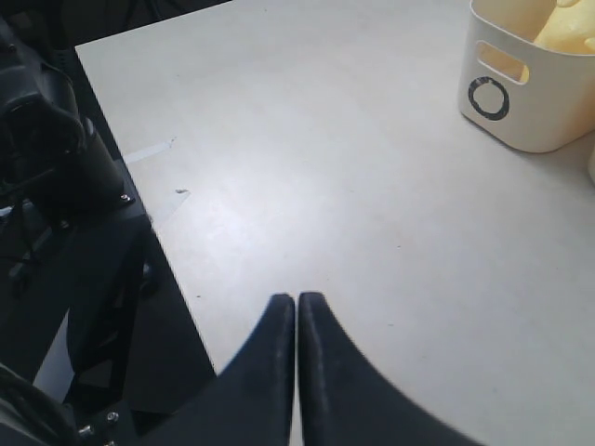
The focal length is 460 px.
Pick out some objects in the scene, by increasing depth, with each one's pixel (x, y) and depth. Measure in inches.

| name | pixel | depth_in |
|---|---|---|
| cream plastic basket | [530, 98] | 20.2 |
| yellow plush toy | [570, 28] | 21.7 |

